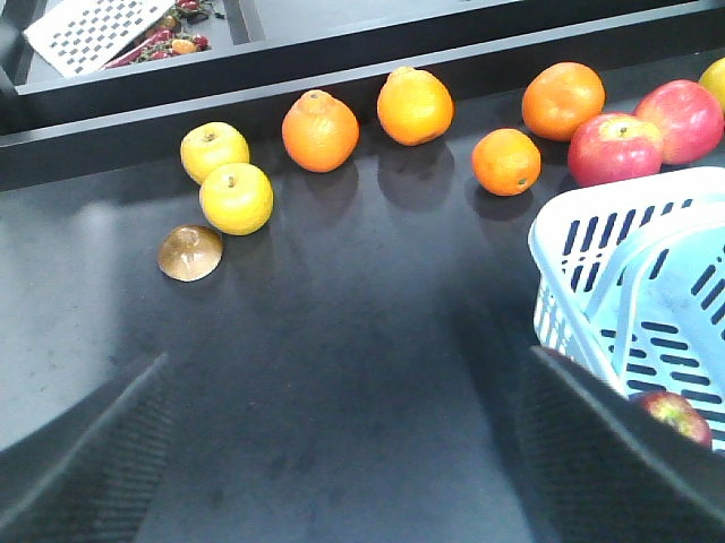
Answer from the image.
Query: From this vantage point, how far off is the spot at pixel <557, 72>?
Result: Maybe 0.666 meters.
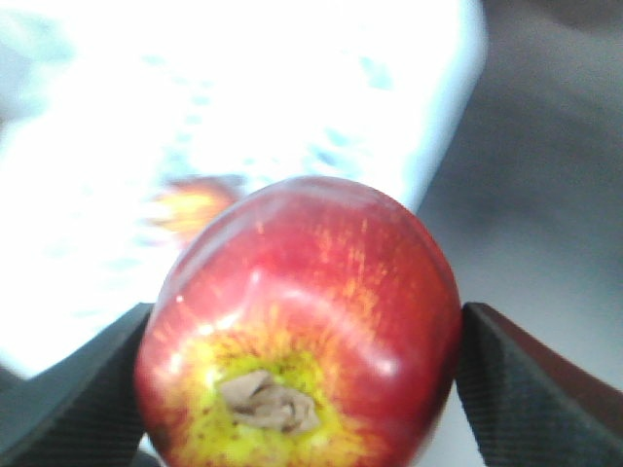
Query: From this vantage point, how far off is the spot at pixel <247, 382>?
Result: Maybe 0.090 meters.
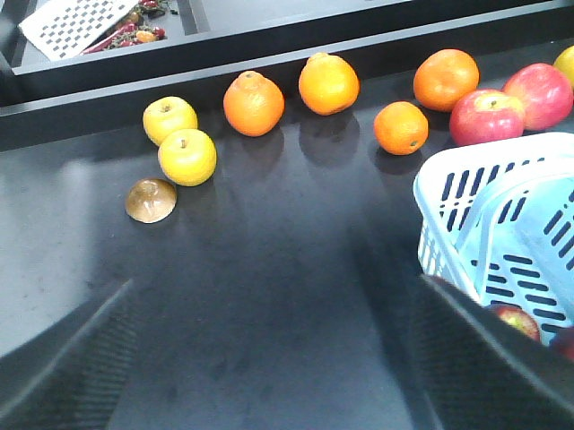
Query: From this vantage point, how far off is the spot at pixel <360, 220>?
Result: Maybe 0.600 meters.
